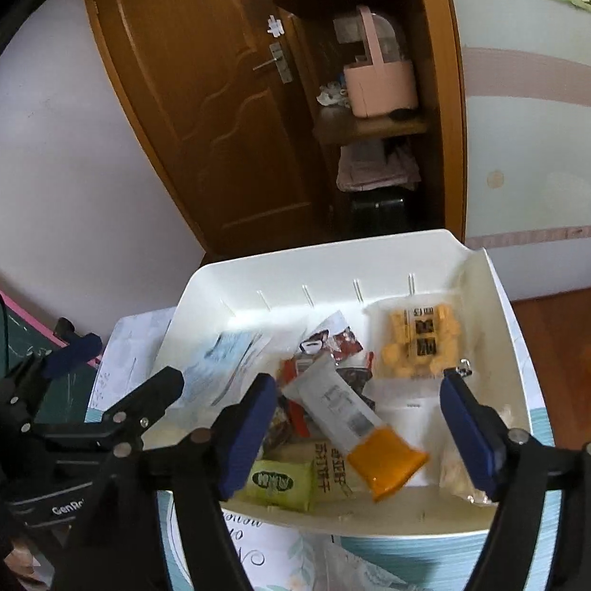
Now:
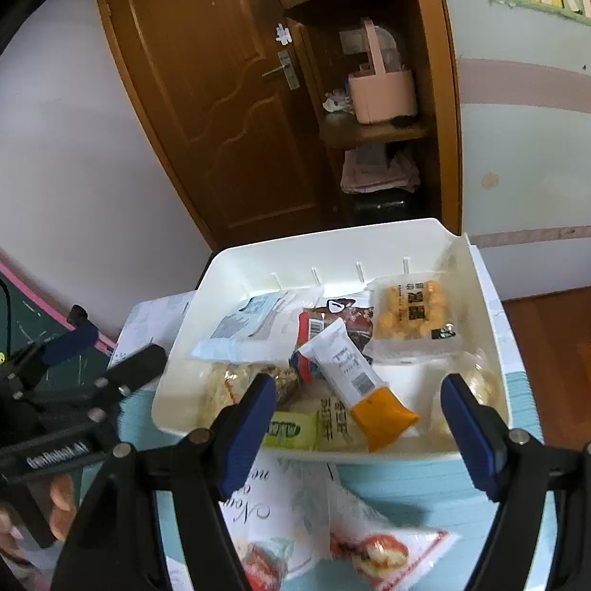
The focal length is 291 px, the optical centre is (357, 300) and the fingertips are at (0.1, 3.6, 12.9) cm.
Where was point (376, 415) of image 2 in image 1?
[378, 459]
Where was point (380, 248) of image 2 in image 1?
[381, 264]
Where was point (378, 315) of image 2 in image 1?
[381, 347]
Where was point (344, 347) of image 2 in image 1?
[336, 383]
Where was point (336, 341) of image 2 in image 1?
[327, 376]
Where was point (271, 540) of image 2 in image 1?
[267, 586]
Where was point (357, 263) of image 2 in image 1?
[354, 281]
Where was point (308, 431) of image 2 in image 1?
[301, 484]
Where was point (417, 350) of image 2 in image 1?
[425, 389]
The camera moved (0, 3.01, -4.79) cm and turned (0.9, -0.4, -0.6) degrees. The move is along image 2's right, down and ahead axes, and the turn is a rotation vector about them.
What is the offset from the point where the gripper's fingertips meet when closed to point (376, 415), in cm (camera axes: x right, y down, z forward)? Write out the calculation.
Same point in image 1: (378, 459)
Lens distortion: too large to triangulate
Depth: about 22.9 cm
Right of the camera: about 1.6 cm
Down from the camera: about 9.6 cm
From the fingertips = (right, down, depth) - fingertips = (1.6, 9.6, 22.9) - (0.1, 3.6, 12.9) = (1.5, 6.0, 10.0) cm
Would closing now pinch that exact spot? no
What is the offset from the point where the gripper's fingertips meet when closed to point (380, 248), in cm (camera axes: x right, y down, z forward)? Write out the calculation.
Same point in image 1: (381, 264)
Lens distortion: small
Without the rotation = (381, 264) rotated by (-0.9, 0.4, 0.6) degrees = (383, 269)
Parallax in y = 269 - 248 = 21 px
Pixels from centre = 269 - 300 = -31 px
Depth = (focal length * move down - pixels from centre * move ahead) / parallax = (291 * 3.01 - (-31) * (-4.79)) / 21 = (875.91 - 148.49) / 21 = 727.42 / 21 = 34.6 cm
Right of the camera = (x - centre x) * depth / focal length = (380 - 357) * 34.6 / 291 = 2.7 cm
Down from the camera = (y - centre y) * depth / focal length = (248 - 300) * 34.6 / 291 = -6.2 cm
From the fingertips = (right, down, depth) - fingertips = (2.7, -6.2, 34.6) - (0.1, 3.6, 12.9) = (2.6, -9.8, 21.7) cm
Would closing now pinch that exact spot? no
